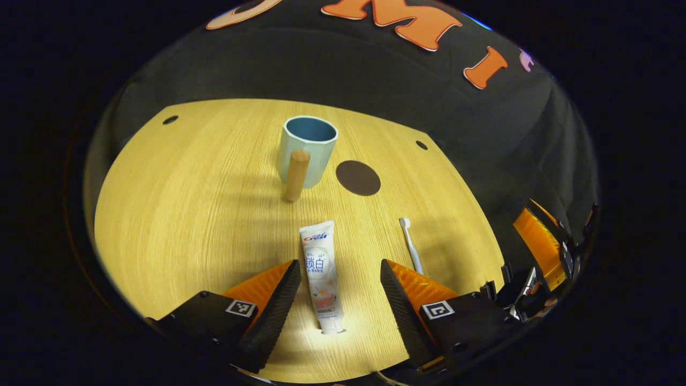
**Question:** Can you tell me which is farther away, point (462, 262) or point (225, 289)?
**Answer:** point (462, 262)

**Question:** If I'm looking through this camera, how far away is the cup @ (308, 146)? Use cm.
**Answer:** 20

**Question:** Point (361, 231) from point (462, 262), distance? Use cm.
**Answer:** 24

